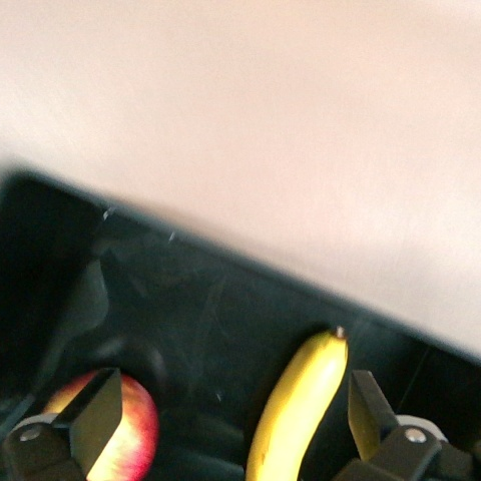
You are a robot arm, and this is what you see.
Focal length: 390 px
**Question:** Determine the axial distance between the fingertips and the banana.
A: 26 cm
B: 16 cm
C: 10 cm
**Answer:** C: 10 cm

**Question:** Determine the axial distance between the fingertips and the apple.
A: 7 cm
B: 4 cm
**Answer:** A: 7 cm

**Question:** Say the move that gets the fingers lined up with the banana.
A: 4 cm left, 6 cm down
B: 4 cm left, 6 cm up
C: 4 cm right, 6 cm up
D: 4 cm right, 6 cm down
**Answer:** D: 4 cm right, 6 cm down

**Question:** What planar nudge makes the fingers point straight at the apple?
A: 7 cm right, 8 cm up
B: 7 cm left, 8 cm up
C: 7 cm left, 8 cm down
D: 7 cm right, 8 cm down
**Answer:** C: 7 cm left, 8 cm down

